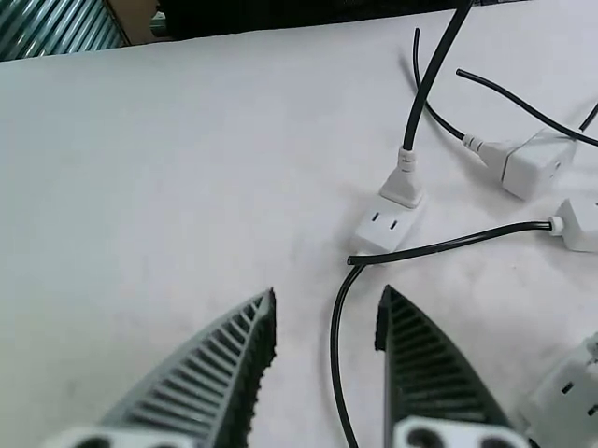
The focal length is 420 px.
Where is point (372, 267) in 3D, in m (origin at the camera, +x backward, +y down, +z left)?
(-0.222, 0.026, -0.043)

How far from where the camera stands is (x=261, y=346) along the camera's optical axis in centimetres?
10.6

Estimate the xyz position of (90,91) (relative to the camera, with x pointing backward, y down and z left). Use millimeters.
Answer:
(-307, -91, 143)

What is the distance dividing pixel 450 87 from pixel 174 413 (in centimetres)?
26.1

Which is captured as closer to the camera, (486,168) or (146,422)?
(146,422)

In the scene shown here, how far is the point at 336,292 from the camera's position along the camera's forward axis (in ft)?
0.713

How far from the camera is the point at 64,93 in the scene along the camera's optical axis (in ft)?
1.011

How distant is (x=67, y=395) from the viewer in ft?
0.676

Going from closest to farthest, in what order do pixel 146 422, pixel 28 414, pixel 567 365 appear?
pixel 146 422 → pixel 567 365 → pixel 28 414

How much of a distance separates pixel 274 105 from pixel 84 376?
0.633ft

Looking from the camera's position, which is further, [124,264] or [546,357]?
[124,264]

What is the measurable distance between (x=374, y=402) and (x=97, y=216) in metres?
0.186

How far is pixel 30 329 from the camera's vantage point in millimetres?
225

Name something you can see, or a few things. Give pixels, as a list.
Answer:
- loose cord (335, 337)

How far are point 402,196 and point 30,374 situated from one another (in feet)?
0.687

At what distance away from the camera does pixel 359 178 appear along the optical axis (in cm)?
24.9

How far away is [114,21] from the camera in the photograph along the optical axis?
58.5 cm

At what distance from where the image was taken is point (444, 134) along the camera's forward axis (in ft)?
0.846
